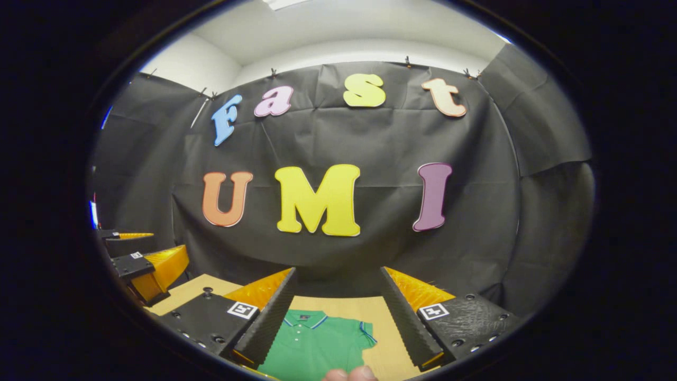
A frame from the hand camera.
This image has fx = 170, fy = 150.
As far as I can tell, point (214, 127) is 28.3 in from the camera.
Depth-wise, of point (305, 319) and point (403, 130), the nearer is point (305, 319).
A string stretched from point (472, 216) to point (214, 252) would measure 50.2 in.
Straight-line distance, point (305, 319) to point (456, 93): 53.5 in.
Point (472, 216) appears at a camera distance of 22.5 in.
